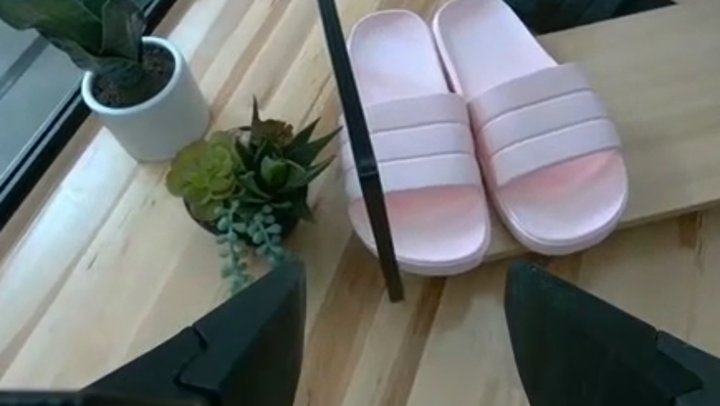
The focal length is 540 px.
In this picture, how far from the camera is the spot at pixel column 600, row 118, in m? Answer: 0.376 metres
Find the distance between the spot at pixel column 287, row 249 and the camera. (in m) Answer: 0.465 metres
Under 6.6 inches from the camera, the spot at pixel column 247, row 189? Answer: no
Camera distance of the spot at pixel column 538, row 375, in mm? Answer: 91 millimetres
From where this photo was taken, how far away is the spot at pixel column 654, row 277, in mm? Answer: 413 millimetres
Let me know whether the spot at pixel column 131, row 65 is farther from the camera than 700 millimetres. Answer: no
